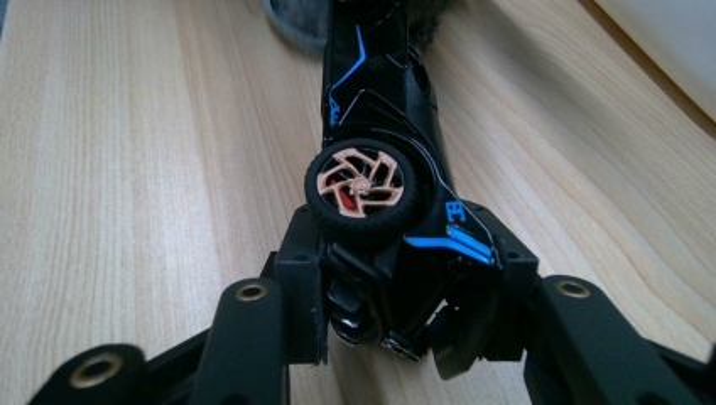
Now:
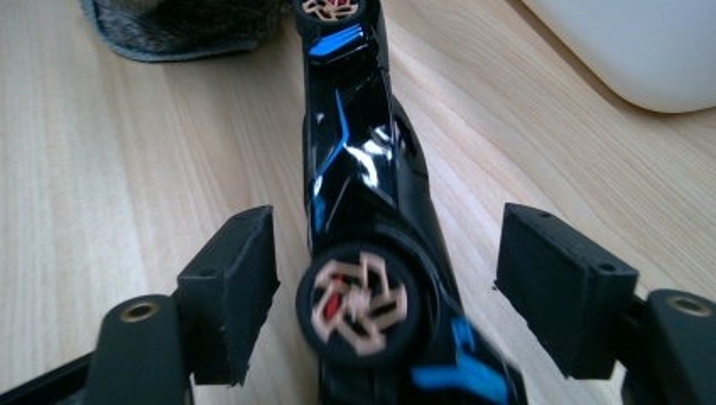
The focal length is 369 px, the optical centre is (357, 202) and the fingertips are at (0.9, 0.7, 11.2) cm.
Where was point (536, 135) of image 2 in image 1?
[624, 162]
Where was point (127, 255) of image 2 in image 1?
[201, 247]
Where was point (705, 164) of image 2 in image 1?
out of view
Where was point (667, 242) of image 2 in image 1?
out of view
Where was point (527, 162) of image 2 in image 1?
[615, 190]
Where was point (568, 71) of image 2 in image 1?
[660, 96]
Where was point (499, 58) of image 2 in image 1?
[584, 77]
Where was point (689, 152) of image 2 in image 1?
out of view
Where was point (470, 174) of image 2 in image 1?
[553, 197]
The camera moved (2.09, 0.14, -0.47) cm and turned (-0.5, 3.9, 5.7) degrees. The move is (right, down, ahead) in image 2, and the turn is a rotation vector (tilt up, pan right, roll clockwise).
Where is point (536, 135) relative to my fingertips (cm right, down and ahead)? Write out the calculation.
Same point in image 1: (624, 162)
Lens distortion: small
Corrected for the turn = (624, 162) rotated by (0.5, -3.9, -5.7) degrees = (583, 137)
Shift in x = 583 - 536 = 47 px
Pixels from centre = 583 - 357 = 226 px
Depth = (focal length · move right - pixels from centre · move ahead) / shift = (369 · 2.09 - 226 · (-0.47)) / 47 = (771.21 - (-106.22)) / 47 = 877.43 / 47 = 18.7 cm
Right of the camera = (x - centre x) · depth / focal length = (536 - 357) · 18.7 / 369 = 9.1 cm
Down from the camera = (y - centre y) · depth / focal length = (135 - 202) · 18.7 / 369 = -3.4 cm
Offset = (right, down, depth) - fingertips = (9.1, -3.4, 18.7) - (0.9, 0.7, 11.2) = (8.2, -4.1, 7.5) cm
Between the fingers? no
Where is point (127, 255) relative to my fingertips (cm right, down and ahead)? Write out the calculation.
Same point in image 1: (201, 247)
Lens distortion: small
Corrected for the turn = (201, 247) rotated by (0.5, -3.9, -5.7) degrees = (176, 262)
Shift in x = 176 - 127 = 49 px
Pixels from centre = 176 - 357 = -181 px
Depth = (focal length · move right - pixels from centre · move ahead) / shift = (369 · 2.09 - (-181) · (-0.47)) / 49 = (771.21 - 85.07) / 49 = 686.14 / 49 = 14.0 cm
Right of the camera = (x - centre x) · depth / focal length = (127 - 357) · 14.0 / 369 = -8.7 cm
Down from the camera = (y - centre y) · depth / focal length = (255 - 202) · 14.0 / 369 = 2.0 cm
Offset = (right, down, depth) - fingertips = (-8.7, 2.0, 14.0) - (0.9, 0.7, 11.2) = (-9.6, 1.3, 2.8) cm
Between the fingers? no
